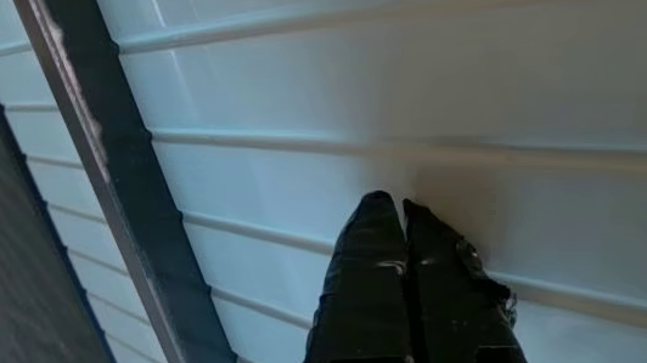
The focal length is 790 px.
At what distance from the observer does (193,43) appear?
0.19 m

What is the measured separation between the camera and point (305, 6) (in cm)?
14.6

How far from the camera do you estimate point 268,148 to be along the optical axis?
0.18 metres

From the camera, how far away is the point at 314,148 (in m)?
0.16

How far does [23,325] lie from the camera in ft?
1.43

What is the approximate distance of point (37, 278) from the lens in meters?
0.44

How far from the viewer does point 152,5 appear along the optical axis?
0.638 ft

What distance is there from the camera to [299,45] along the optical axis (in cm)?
15.3
